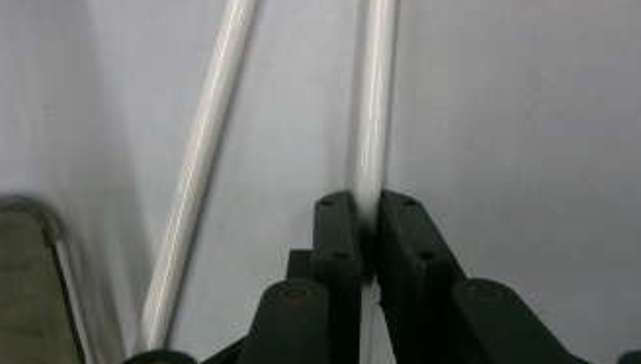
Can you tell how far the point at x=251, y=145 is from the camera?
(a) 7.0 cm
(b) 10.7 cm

(b) 10.7 cm

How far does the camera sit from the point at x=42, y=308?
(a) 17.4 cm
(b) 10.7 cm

(b) 10.7 cm

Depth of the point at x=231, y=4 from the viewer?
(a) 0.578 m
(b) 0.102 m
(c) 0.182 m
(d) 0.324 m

(b) 0.102 m

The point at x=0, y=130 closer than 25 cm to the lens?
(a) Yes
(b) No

(a) Yes

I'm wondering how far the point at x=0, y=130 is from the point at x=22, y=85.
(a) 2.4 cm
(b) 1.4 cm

(b) 1.4 cm

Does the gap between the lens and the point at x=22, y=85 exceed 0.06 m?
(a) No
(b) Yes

(b) Yes

